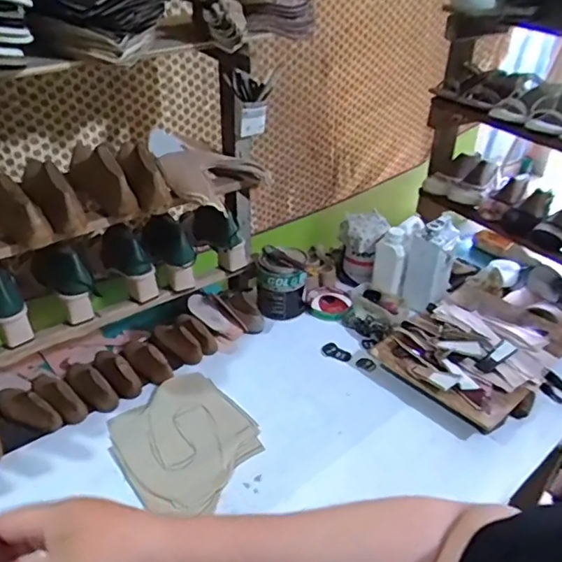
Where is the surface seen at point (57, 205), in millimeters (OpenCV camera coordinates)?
(-346, -118, 854)

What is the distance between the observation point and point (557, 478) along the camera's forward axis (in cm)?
149.8

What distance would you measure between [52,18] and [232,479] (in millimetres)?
719

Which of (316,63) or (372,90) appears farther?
(372,90)

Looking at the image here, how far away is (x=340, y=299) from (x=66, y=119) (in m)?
0.71

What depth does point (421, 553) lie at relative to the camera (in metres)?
0.38

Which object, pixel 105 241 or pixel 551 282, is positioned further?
pixel 551 282

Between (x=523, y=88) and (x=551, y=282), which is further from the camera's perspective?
(x=551, y=282)

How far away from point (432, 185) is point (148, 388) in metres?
0.93

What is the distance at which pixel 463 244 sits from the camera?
1.81 metres

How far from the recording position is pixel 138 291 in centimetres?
106.2

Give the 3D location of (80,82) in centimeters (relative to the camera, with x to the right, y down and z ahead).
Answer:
(-41.6, -41.2, 114.6)

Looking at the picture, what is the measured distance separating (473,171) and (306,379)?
817 millimetres

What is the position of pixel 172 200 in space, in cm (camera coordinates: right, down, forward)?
(-19.6, -14.5, 99.2)

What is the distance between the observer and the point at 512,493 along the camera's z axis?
913mm

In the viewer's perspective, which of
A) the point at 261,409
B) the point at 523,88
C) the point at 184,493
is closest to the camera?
the point at 184,493

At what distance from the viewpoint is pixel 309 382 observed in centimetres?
105.5

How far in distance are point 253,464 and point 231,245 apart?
45.0 cm

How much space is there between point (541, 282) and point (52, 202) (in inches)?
52.54

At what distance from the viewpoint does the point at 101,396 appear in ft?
3.20

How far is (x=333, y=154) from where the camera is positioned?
1694 mm

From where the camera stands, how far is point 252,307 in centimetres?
115.5

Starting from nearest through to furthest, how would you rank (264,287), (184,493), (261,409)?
(184,493), (261,409), (264,287)
